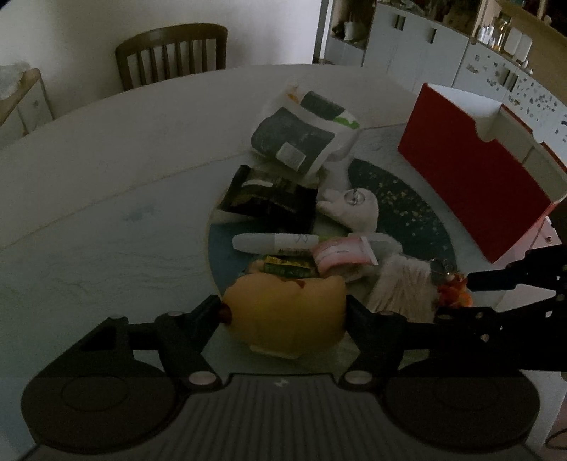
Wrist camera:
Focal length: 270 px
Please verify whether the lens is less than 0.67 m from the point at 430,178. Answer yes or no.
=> Yes
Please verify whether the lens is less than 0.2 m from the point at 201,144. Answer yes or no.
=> No
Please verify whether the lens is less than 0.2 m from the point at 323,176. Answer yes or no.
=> No
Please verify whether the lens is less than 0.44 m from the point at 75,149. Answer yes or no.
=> Yes
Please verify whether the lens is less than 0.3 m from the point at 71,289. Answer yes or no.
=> Yes
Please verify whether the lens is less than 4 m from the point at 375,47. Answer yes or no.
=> Yes
